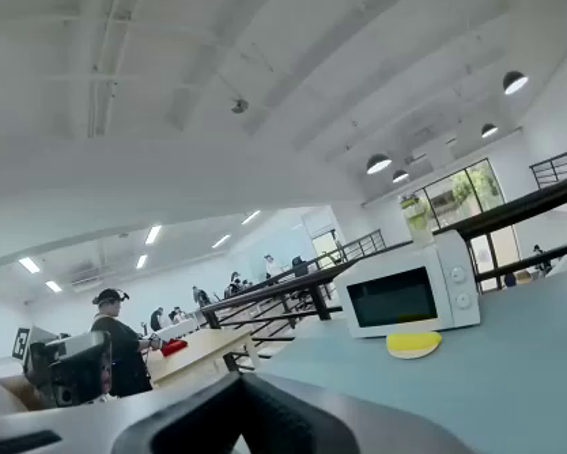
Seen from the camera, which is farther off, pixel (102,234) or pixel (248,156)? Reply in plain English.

Pixel (248,156) is further away.

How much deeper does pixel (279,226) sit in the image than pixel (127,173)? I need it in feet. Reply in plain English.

I'd say 12.7 ft.

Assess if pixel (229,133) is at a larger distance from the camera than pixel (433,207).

no

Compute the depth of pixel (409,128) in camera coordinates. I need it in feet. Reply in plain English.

Roughly 16.7 ft from the viewpoint.

